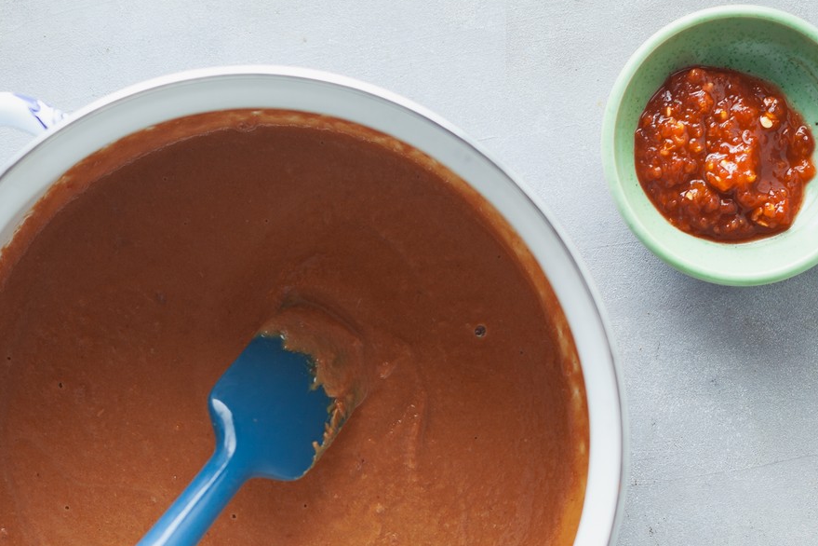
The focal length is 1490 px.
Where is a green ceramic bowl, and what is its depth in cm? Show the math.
Position in the image: (801, 88)
Edge pixels: (706, 8), (798, 271)
Apparent size = sqrt((798 - 706)^2 + (271 - 8)^2) = 279 px
Physical size ≈ 10.8 cm
Depth = focal length * physical size / apparent size = 1490 * 10.8 / 279 = 57.7 cm
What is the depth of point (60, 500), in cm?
56.2
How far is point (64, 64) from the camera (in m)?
0.605
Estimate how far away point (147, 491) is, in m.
0.559
